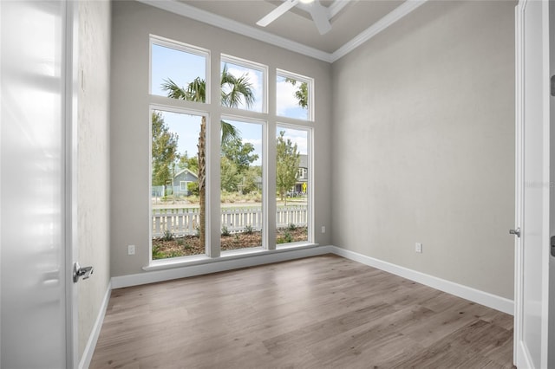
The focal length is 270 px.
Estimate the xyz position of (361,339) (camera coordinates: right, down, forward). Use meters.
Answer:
(0.66, 1.21, 2.10)

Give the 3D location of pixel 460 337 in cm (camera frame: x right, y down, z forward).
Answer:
(145, 121, 213)

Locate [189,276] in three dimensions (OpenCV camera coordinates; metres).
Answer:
(-1.15, 1.21, 3.51)

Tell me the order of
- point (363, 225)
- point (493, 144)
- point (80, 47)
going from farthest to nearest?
point (363, 225), point (493, 144), point (80, 47)

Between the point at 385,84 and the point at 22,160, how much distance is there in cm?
405

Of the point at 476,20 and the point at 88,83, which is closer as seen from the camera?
the point at 88,83

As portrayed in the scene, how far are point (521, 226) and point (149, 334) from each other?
2.75m

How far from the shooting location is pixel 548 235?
1208 millimetres

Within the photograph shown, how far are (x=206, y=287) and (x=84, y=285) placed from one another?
1.62 metres

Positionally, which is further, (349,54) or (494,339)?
(349,54)

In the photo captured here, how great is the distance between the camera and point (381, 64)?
3.85 m

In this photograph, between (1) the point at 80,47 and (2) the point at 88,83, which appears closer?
(1) the point at 80,47

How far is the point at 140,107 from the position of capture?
10.8ft

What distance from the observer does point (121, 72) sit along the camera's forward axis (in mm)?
3160

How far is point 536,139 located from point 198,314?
277 cm

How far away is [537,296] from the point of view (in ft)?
4.50

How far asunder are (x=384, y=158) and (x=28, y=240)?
151 inches

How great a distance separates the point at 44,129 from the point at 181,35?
3.36 m

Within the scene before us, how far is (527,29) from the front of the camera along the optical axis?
158 centimetres

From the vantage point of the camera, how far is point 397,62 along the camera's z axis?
3.62 metres

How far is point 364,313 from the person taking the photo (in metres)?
2.52

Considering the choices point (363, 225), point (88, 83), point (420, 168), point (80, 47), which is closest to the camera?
point (80, 47)

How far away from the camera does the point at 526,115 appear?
1586 mm
